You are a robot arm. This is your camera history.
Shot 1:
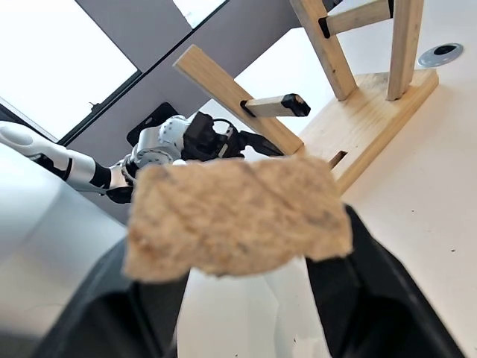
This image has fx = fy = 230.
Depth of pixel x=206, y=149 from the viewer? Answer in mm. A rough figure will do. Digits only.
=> 329
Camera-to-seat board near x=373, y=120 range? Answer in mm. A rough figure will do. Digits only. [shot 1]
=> 311
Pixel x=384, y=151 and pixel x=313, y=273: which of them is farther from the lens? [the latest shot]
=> pixel x=384, y=151
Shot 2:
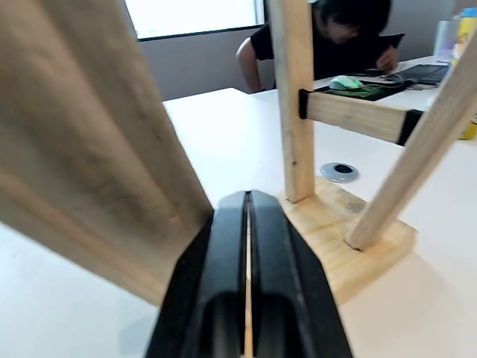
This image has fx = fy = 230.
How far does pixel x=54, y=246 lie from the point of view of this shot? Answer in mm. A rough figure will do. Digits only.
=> 73
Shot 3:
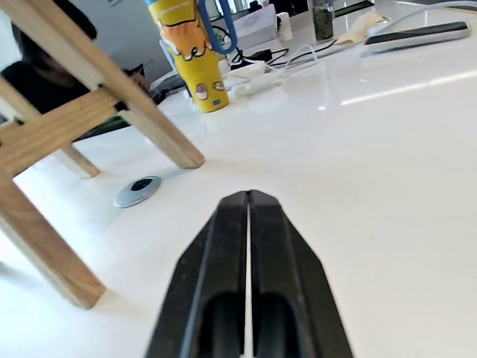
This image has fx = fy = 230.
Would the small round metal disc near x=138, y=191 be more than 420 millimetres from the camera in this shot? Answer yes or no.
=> no
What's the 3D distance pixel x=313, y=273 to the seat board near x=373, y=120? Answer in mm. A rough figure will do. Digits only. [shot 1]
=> 301
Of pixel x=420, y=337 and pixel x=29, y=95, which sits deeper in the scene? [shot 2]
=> pixel x=420, y=337
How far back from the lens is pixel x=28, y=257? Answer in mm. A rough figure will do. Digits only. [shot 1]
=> 207
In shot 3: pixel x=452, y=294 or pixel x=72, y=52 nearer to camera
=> pixel x=452, y=294
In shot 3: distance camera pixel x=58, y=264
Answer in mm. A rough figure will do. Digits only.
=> 148
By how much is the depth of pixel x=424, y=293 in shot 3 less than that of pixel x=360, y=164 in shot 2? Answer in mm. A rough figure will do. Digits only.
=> 264
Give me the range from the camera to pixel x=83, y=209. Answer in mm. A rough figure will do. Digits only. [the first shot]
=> 288
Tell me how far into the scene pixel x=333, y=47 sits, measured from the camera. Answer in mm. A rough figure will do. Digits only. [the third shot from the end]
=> 310
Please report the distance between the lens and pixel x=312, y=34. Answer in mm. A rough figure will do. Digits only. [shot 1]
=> 299
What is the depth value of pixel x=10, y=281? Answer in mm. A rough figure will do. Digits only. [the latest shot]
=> 218
